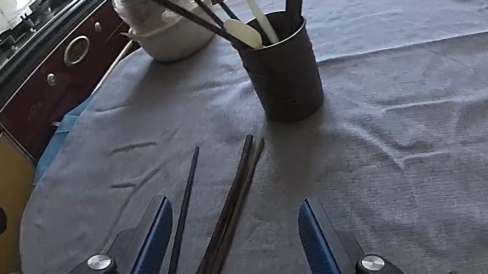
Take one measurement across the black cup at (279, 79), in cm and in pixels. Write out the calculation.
Physical span ≈ 7.1 cm
Opposite edges: (255, 90), (316, 63)
Apparent span = sqrt((316 - 255)^2 + (90 - 63)^2) = 67 px
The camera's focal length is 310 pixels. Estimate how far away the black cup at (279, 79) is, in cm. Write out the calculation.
Depth = focal length * physical span / apparent span = 310 * 7.1 / 67 = 32.9 cm
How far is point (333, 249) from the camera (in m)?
0.083
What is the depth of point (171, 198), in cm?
33.2
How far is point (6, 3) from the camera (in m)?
1.008
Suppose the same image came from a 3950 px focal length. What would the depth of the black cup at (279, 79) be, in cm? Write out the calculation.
Depth = focal length * physical span / apparent span = 3950 * 7.1 / 67 = 418.6 cm
